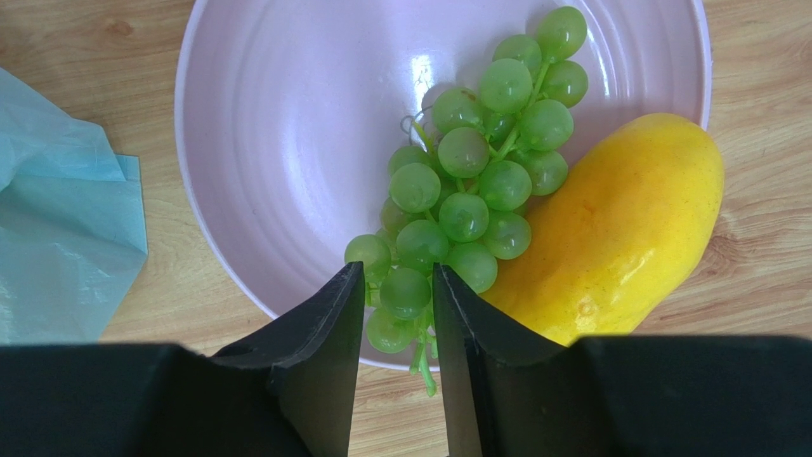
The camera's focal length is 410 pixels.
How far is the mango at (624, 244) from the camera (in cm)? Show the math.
True size ≈ 5.1 cm
Edges: (564, 184), (671, 292)
Apparent size = sqrt((671 - 564)^2 + (292 - 184)^2) = 152 px
Distance = focal length * true size / apparent size = 410 * 5.1 / 152 = 13.8 cm
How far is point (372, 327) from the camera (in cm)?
15.0
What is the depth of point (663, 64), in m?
0.159
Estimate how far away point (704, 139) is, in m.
0.137
